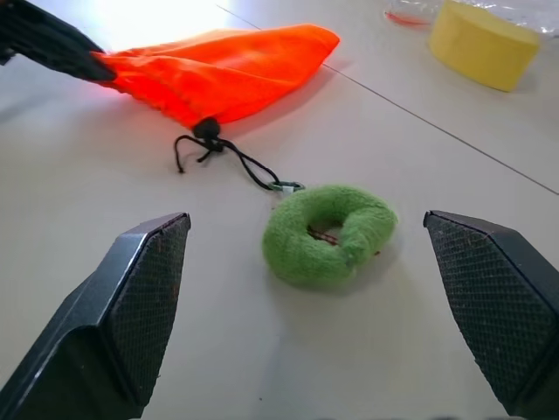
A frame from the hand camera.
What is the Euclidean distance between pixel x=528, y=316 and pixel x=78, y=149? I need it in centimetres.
Around 25.8 centimetres.
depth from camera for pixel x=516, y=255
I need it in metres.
Around 0.069 metres.
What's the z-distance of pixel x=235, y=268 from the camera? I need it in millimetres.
Around 178 millimetres.
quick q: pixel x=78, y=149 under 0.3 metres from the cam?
Yes.
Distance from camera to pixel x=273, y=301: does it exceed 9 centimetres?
Yes.
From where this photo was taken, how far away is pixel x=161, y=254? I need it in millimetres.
Around 79 millimetres.
